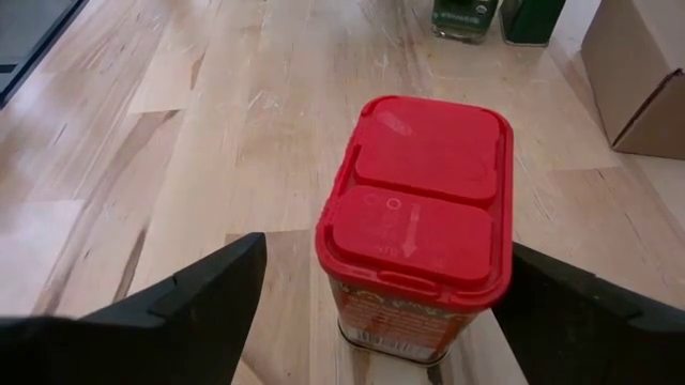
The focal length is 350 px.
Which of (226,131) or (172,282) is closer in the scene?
(172,282)

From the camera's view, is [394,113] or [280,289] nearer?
[394,113]

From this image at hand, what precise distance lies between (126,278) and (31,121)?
0.166m

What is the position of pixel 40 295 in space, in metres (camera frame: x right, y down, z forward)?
(-0.148, 0.050, 0.168)

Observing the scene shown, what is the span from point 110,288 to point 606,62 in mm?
309

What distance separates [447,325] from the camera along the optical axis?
8.7 centimetres

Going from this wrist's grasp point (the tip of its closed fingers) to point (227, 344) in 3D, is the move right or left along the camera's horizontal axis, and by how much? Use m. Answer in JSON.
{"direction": "left", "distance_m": 0.036}

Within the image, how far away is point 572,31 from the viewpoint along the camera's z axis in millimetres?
271

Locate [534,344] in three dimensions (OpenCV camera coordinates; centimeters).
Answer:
(4.5, 3.5, 8.0)

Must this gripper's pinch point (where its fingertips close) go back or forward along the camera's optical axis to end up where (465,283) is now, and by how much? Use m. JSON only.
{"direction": "back", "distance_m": 0.036}

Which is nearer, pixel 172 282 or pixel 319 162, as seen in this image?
pixel 172 282

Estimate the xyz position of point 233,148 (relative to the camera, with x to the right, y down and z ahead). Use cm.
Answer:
(-6.8, -2.9, 21.8)

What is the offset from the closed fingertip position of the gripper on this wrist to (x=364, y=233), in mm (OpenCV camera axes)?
(-6, -9, -28)

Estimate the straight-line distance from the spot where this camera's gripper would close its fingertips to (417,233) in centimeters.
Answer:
3.2

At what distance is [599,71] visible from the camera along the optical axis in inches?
8.66

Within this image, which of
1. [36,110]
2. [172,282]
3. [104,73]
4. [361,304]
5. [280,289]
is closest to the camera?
[172,282]

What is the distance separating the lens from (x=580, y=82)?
0.235m

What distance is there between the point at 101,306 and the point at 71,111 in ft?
0.539

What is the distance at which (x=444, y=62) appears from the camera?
10.12 inches

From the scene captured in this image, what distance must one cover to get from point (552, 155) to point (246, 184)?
17.8cm

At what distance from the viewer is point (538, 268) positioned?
78mm

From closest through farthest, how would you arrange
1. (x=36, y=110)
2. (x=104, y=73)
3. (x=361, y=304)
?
(x=361, y=304) → (x=36, y=110) → (x=104, y=73)

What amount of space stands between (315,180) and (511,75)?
0.528ft

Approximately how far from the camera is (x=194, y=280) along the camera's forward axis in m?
0.070

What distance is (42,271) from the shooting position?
0.576 feet

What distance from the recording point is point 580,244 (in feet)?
0.549

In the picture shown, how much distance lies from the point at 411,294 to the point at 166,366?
0.049m
